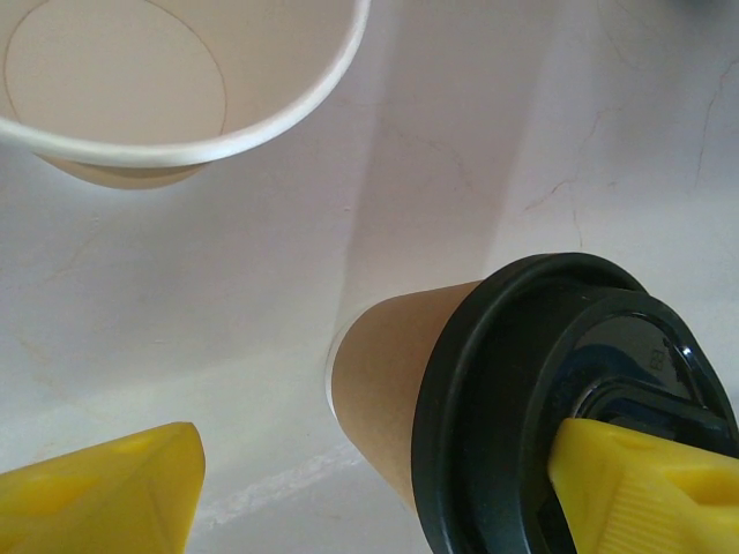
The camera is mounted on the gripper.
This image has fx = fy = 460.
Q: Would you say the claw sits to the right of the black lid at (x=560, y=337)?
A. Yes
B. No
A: B. No
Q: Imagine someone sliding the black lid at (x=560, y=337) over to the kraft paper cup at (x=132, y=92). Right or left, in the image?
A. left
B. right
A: A. left
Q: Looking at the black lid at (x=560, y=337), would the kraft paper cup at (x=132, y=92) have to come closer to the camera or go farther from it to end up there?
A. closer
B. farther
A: A. closer
